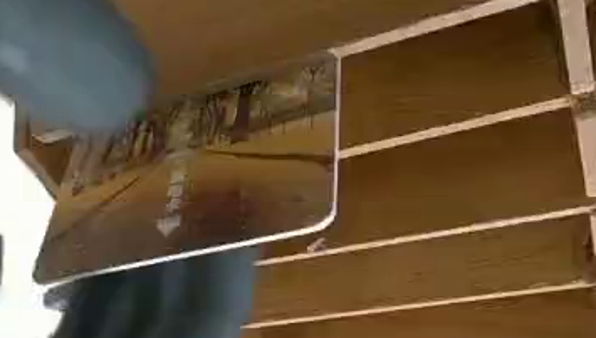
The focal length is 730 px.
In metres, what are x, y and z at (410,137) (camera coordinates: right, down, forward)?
(0.020, -0.006, 0.148)

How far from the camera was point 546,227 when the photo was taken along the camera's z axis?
7.23 inches

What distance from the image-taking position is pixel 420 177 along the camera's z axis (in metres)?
0.171

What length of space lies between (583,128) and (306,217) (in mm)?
62

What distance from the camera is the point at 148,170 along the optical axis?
131mm

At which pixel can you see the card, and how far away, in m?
[192,172], 0.126 m

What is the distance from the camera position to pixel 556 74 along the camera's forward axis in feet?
0.470

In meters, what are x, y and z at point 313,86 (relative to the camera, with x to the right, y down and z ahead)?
(0.002, -0.014, 0.129)

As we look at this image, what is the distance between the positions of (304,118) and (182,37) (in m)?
0.036

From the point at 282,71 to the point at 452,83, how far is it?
0.034 m

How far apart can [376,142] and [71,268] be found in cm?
6.4

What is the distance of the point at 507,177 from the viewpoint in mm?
165

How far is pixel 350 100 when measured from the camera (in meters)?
0.155

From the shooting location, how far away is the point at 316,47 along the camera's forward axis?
0.133 m

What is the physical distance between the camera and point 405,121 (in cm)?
14.8
